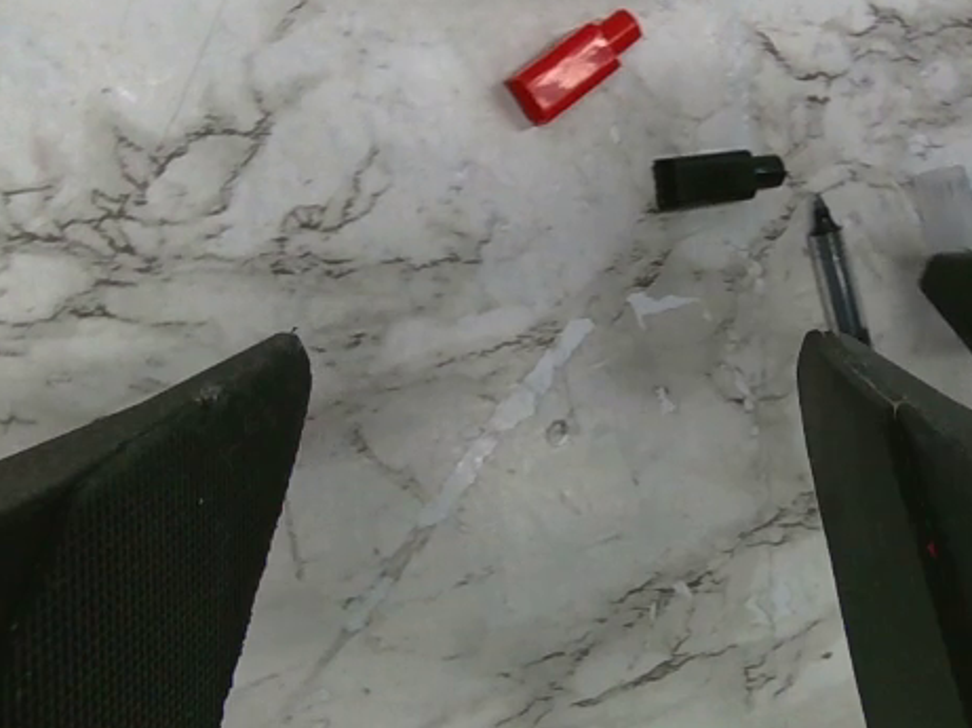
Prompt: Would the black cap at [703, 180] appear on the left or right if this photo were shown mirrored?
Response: left

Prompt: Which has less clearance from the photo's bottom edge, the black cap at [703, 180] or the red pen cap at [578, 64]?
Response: the black cap

